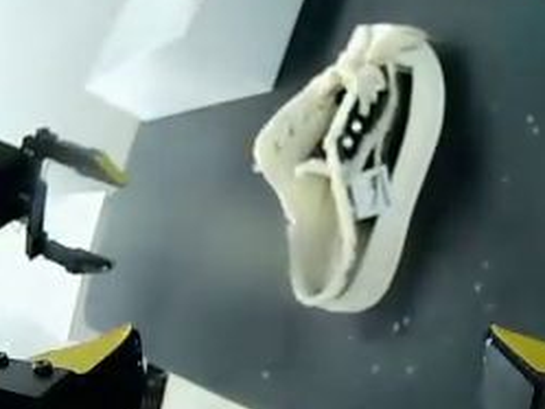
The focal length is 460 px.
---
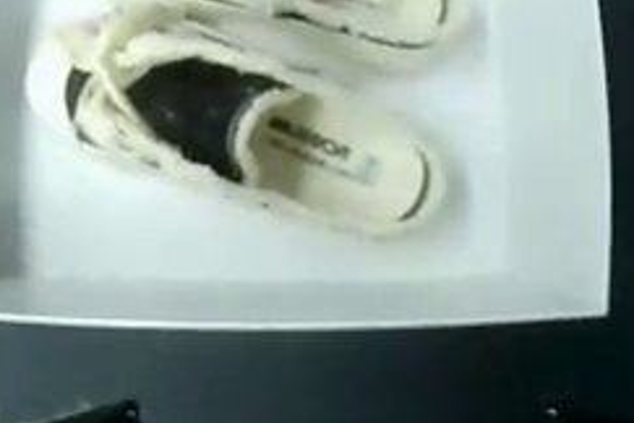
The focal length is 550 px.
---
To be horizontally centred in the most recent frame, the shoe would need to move right.
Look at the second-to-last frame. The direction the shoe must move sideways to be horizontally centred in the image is left.
